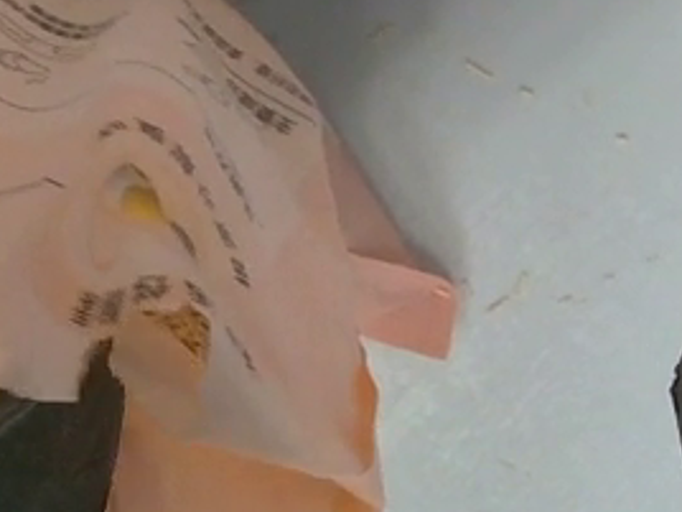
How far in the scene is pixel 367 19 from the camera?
0.307 metres

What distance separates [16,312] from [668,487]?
27.6cm

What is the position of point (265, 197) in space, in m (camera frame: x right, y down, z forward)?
(-0.013, -0.010, 0.179)

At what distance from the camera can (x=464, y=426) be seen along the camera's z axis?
1.105 ft

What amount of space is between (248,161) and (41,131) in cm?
4.1

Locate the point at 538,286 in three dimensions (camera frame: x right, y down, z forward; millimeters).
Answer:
(65, 10, 325)

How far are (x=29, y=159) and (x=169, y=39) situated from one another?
0.052m

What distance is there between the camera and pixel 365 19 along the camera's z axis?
1.008 feet

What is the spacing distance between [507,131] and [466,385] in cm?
8.6

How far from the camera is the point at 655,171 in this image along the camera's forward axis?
0.315 meters

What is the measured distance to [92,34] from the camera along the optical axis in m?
0.184

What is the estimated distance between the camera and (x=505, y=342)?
1.081 feet

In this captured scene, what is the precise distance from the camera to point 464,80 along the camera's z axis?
31.0 cm

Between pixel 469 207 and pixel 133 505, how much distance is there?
0.640 feet

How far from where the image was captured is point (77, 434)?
0.432 feet

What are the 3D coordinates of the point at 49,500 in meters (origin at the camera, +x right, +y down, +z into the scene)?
(-0.035, 0.030, 0.123)

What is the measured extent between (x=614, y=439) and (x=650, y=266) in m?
0.062

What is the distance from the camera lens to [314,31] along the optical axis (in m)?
0.309
